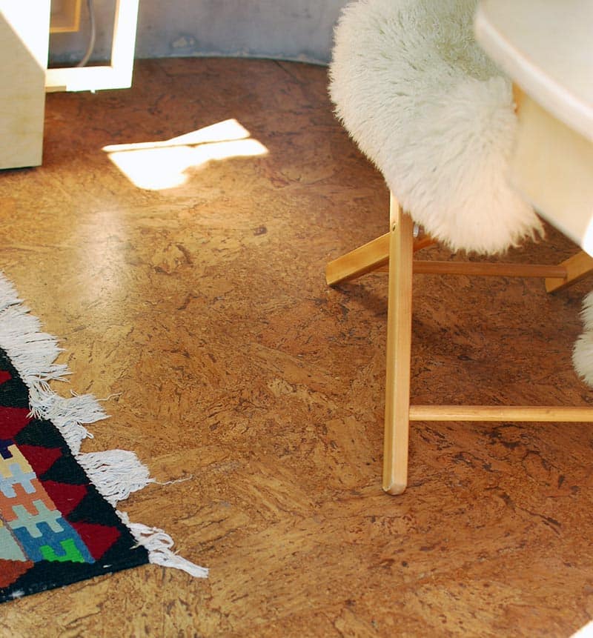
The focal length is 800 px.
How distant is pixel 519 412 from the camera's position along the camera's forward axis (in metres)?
1.28

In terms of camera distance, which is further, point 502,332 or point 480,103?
point 502,332

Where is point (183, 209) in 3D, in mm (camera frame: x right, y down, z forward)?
(-270, -262, 1912)

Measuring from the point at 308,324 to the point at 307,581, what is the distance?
2.01 feet

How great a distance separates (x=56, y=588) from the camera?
3.50 feet

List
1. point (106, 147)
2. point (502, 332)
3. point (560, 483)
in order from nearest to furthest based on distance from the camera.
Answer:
1. point (560, 483)
2. point (502, 332)
3. point (106, 147)

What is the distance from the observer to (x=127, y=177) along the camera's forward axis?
201cm

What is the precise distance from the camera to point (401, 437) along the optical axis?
1.29m

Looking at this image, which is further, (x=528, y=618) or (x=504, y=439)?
(x=504, y=439)

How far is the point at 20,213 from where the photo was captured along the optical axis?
5.95 ft

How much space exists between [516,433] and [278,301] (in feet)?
1.79

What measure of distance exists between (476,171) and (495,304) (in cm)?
86

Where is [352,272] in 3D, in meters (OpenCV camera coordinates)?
(0.12, -0.10, 1.65)

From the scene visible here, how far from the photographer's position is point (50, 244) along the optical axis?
1.73 m

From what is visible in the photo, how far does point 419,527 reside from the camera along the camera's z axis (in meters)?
1.23

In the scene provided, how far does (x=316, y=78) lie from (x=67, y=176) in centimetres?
103

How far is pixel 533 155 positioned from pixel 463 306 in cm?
93

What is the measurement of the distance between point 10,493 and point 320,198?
113 centimetres

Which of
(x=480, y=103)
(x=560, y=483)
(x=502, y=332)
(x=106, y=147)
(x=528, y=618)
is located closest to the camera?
(x=480, y=103)

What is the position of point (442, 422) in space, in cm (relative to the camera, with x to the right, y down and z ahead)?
(26, 19, 143)

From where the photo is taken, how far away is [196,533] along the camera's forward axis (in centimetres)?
117

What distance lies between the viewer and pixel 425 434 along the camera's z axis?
141cm

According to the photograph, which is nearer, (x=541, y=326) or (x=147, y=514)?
(x=147, y=514)
